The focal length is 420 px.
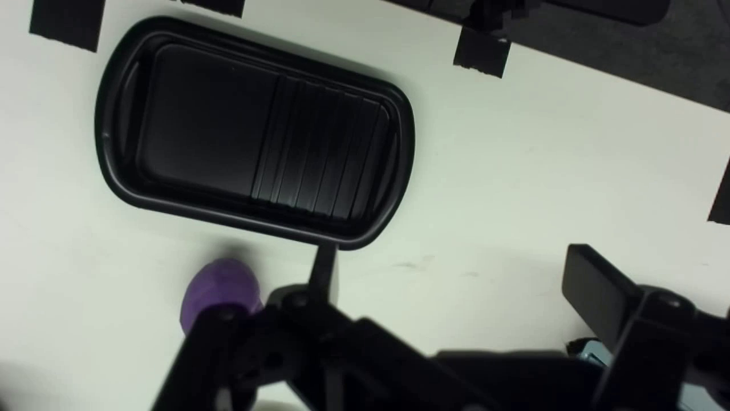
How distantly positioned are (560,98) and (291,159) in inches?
10.60

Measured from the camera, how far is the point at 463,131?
0.405 metres

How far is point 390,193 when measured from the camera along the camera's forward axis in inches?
14.93

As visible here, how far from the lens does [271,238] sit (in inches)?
15.67

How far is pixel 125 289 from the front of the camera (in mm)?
389

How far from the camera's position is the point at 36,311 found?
1.258 feet

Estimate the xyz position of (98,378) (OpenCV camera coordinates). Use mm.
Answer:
(-258, 166, 405)

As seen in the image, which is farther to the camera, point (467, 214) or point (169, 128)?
point (467, 214)

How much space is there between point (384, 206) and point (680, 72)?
1356 mm

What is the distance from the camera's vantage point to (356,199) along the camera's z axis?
0.398m

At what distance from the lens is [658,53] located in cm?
125.2

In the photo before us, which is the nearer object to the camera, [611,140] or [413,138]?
[413,138]

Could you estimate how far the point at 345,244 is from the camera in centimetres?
38.4

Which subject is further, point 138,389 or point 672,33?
point 672,33

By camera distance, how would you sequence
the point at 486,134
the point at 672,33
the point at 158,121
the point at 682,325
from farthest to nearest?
the point at 672,33 → the point at 486,134 → the point at 158,121 → the point at 682,325

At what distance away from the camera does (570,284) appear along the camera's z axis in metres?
0.155

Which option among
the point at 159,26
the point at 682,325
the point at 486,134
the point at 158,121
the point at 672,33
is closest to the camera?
the point at 682,325

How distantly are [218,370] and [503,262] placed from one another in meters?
0.390

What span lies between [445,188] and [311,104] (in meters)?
0.152

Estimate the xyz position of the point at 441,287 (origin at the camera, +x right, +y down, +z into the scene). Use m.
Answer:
(0.078, 0.085, 0.433)

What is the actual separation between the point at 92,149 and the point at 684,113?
1.880 ft

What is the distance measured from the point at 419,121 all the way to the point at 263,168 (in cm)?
15.2

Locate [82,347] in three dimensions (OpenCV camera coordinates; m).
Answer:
(-0.268, 0.133, 0.396)
